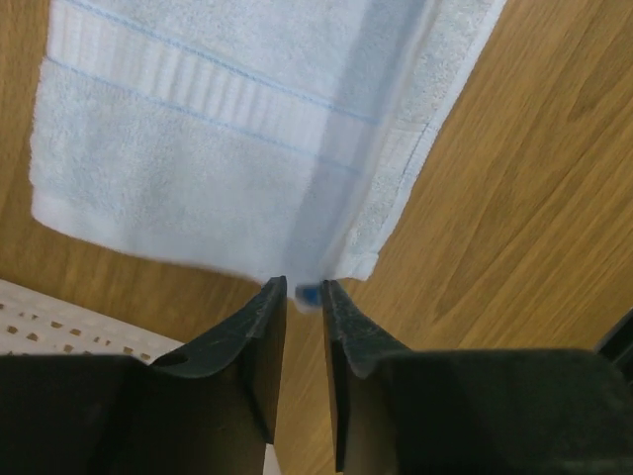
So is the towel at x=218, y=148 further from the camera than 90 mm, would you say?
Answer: yes
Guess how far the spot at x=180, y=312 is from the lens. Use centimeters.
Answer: 21.0 cm
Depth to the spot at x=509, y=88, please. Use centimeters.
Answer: 16.7 cm
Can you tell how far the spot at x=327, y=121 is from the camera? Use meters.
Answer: 0.164 m
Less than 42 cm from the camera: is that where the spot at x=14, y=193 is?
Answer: yes
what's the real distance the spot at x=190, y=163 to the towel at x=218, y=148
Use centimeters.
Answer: 1.4 cm
